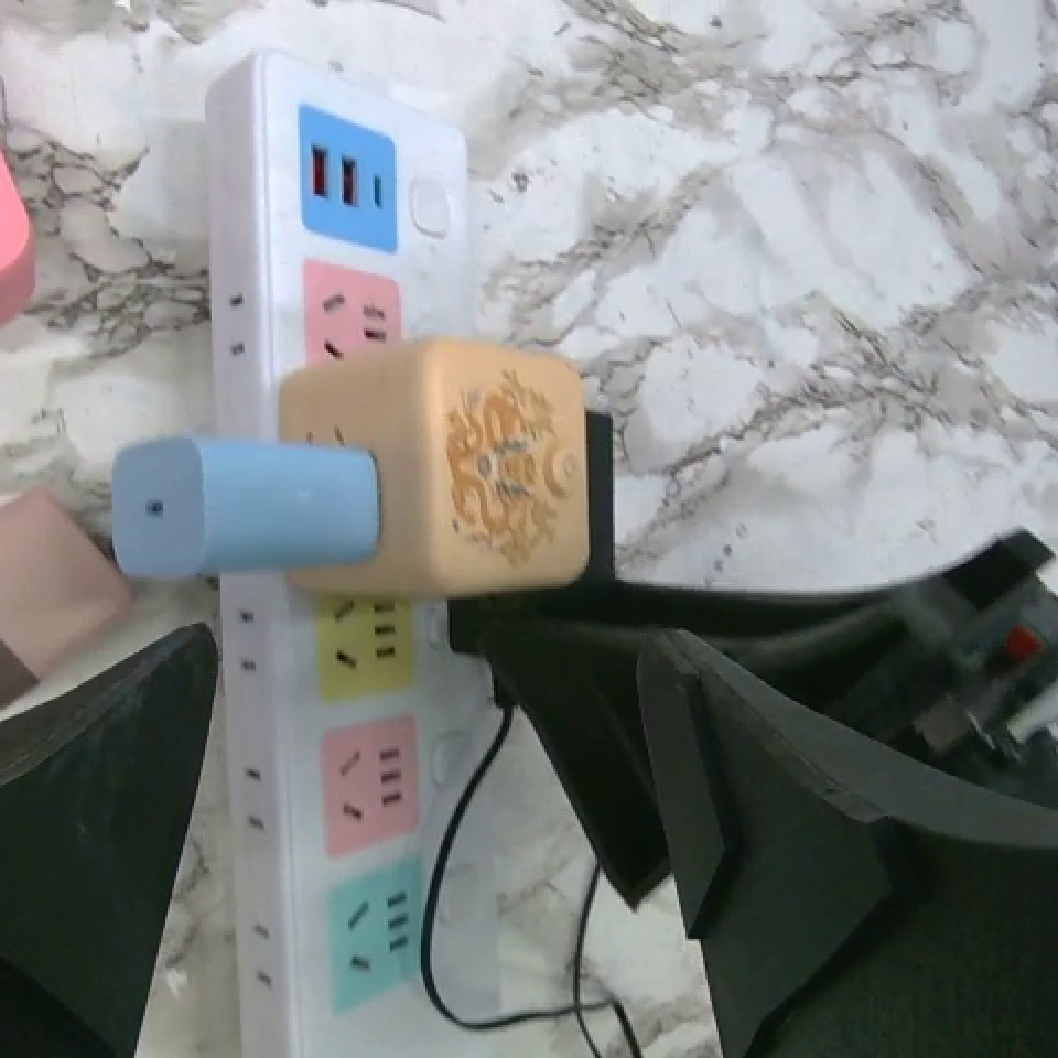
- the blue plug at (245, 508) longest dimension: 5.6 cm
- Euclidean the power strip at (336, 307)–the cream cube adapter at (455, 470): 6.3 cm
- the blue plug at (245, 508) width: 2.5 cm
